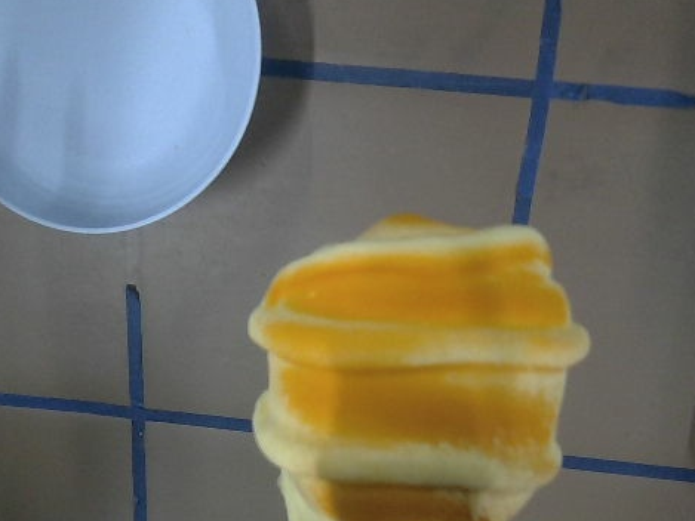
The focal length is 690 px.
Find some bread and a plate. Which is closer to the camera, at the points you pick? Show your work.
Bread: at (417, 397), depth ≈ 15.1 cm
Plate: at (91, 92), depth ≈ 41.9 cm
Compare the depths: 15.1 < 41.9
Answer: bread
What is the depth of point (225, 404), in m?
0.483
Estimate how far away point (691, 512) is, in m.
0.478
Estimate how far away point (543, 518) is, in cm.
49.0
